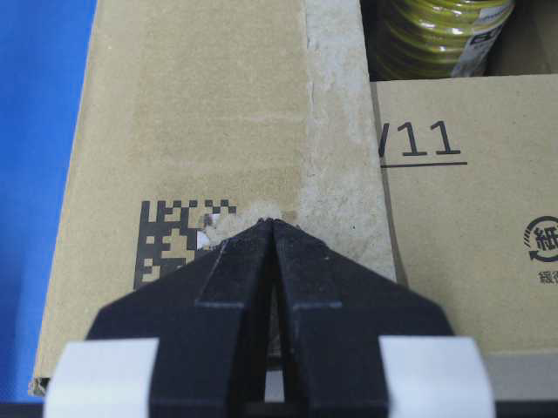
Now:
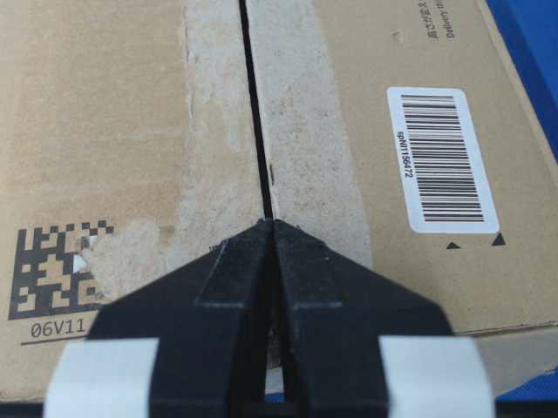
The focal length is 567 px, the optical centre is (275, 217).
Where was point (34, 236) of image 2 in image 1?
[157, 209]
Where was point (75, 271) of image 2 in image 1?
[199, 247]
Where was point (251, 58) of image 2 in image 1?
[368, 50]
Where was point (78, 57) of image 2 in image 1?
[197, 34]
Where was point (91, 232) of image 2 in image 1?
[214, 210]
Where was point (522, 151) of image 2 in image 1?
out of view
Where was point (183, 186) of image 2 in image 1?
[305, 173]
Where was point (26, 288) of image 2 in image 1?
[150, 260]
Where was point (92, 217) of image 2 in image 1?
[215, 195]
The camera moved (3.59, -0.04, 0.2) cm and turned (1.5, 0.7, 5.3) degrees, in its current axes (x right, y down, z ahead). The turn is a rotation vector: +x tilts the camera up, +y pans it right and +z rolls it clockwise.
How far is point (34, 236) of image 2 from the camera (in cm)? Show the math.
Match in image 1: (157, 209)
Lens distortion: small
With the camera's turn undone = (157, 209) rotated by (-1.5, -0.7, -5.3) degrees = (150, 235)
Shift in x = 150 − 34 = 116 px
Pixels from centre = 150 − 275 = -125 px
Depth = (focal length × move right − pixels from centre × move ahead) / shift = (567 × 3.59 − (-125) × 0.2) / 116 = (2035.53 − (-25)) / 116 = 2060.53 / 116 = 17.8 cm
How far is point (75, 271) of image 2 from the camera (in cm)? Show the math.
Match in image 1: (199, 247)
Lens distortion: small
With the camera's turn undone = (199, 247) rotated by (-1.5, -0.7, -5.3) degrees = (196, 269)
Shift in x = 196 − 75 = 121 px
Pixels from centre = 196 − 275 = -79 px
Depth = (focal length × move right − pixels from centre × move ahead) / shift = (567 × 3.59 − (-79) × 0.2) / 121 = (2035.53 − (-15.8)) / 121 = 2051.33 / 121 = 17.0 cm
